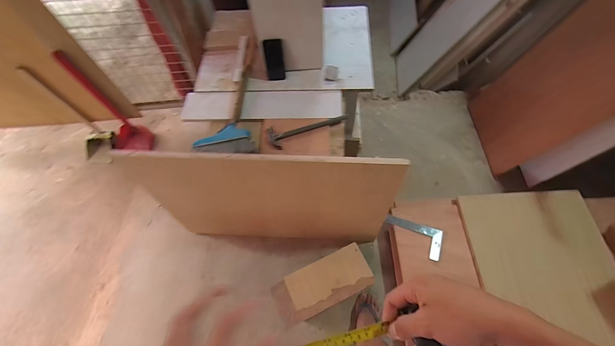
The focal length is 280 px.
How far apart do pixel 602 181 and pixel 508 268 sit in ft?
2.12

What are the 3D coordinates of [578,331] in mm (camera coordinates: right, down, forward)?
(1020, 595, 1061)

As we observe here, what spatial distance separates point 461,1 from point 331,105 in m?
1.65

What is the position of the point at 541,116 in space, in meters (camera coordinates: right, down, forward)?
(1.175, -0.282, 1.413)

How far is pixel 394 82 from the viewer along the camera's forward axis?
224.2 cm

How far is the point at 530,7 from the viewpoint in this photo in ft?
5.19

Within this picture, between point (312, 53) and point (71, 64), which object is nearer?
point (312, 53)

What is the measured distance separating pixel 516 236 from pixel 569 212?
0.41 meters

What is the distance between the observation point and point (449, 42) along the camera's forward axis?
2216mm

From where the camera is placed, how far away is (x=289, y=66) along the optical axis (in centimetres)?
118.4

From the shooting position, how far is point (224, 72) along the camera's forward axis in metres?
1.25

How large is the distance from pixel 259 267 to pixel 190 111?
0.75 metres

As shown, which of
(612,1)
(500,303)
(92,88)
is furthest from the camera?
(92,88)

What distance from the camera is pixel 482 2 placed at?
6.422 feet

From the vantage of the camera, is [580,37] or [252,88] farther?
[580,37]

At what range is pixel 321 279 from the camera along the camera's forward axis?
3.876 ft

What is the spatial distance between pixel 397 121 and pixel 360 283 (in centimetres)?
98.4

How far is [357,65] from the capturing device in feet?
4.07

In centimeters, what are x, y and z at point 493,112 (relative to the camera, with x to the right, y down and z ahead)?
(107.9, -35.0, 163.3)

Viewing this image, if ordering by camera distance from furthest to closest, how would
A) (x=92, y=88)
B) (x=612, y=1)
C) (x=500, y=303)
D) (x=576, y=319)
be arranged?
(x=92, y=88) → (x=612, y=1) → (x=576, y=319) → (x=500, y=303)

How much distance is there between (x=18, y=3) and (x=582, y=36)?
8.072 ft

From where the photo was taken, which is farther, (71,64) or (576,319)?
(71,64)

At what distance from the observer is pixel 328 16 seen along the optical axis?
1.38 meters
